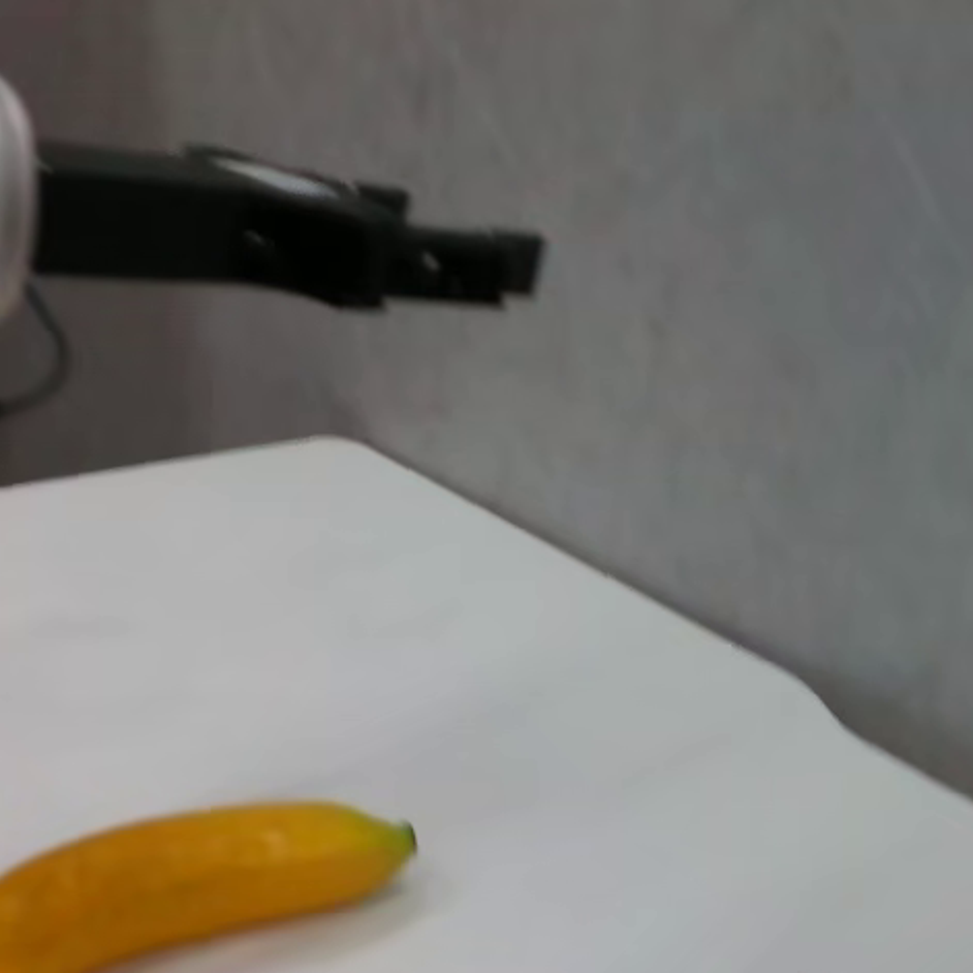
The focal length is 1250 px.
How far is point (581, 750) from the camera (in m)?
0.572
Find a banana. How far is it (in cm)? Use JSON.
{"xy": [155, 887], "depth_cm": 41.2}
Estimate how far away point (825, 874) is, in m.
0.513
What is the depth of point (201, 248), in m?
0.316
